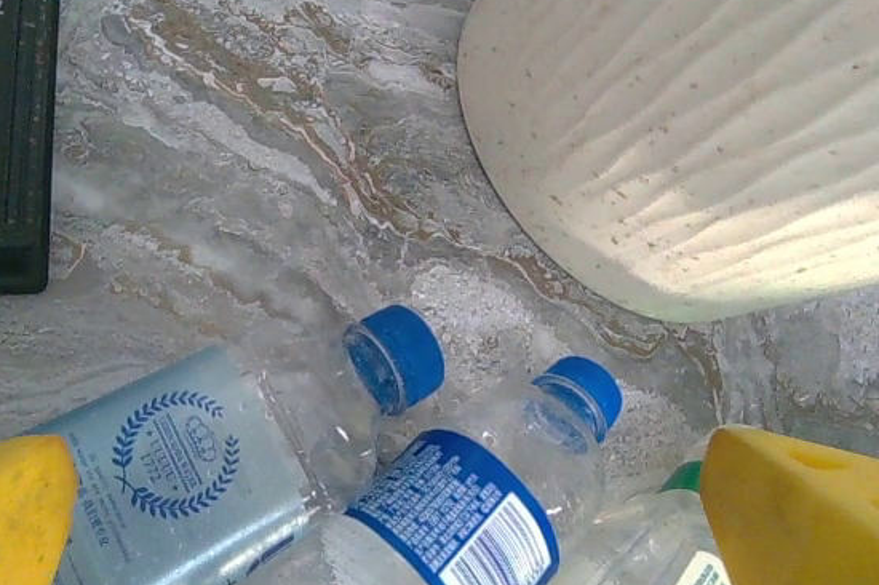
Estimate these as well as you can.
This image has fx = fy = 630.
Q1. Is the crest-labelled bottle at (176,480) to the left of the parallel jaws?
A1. yep

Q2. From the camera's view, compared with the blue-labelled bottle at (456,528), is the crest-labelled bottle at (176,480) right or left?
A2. left

